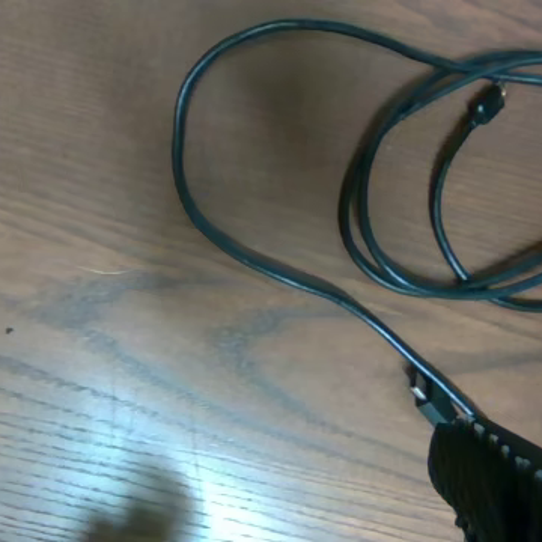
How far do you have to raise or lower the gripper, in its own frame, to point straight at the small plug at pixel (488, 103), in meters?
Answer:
up: 0.034 m
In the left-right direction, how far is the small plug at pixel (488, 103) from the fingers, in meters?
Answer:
right: 0.167 m
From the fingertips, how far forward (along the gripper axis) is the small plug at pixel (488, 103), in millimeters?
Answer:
~237 mm
